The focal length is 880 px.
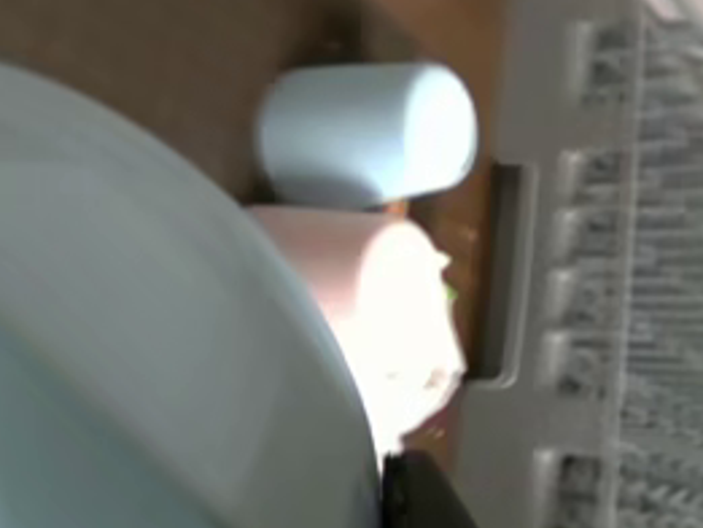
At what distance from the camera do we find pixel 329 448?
7.8 cm

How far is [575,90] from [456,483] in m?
0.266

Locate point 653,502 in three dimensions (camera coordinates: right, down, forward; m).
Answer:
(0.219, 0.171, 0.646)

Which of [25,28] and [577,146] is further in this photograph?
[577,146]

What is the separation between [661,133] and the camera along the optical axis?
61.3cm

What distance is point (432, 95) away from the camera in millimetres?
390

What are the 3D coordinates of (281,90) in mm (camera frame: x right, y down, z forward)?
(-34, -85, 423)

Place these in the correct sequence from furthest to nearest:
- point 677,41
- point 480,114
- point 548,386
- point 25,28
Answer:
point 677,41 > point 480,114 > point 548,386 > point 25,28

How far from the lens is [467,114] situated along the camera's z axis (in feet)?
1.347

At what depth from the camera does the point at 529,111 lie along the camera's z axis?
0.592 metres

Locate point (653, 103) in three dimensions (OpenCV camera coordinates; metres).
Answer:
(0.212, -0.113, 0.603)

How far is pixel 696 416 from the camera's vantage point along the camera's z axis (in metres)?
0.699

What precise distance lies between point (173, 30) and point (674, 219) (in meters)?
0.417

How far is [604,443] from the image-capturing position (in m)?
0.512

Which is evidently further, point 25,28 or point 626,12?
point 626,12

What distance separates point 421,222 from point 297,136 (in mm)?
149

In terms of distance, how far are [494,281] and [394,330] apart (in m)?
0.213

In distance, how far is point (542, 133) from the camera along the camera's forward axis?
0.582 meters

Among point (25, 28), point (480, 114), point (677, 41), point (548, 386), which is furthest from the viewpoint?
point (677, 41)

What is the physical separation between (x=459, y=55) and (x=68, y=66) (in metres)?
0.305

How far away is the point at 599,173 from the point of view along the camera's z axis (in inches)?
21.81

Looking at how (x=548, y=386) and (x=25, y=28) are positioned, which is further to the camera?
(x=548, y=386)

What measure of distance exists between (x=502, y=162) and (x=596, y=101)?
0.075 m
